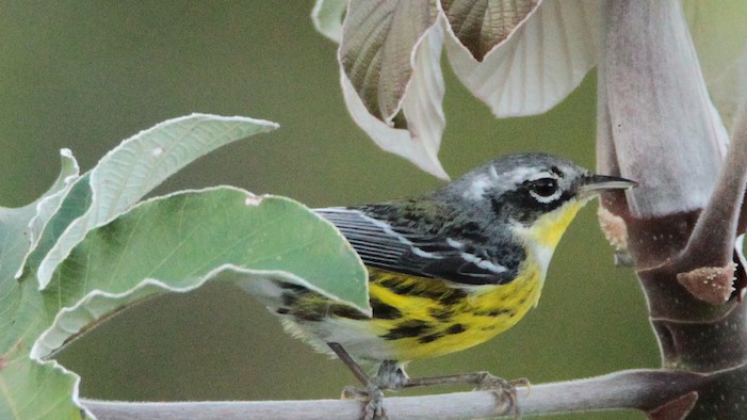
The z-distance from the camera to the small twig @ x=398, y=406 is 21.6 in.
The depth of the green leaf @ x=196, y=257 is 19.7 in.
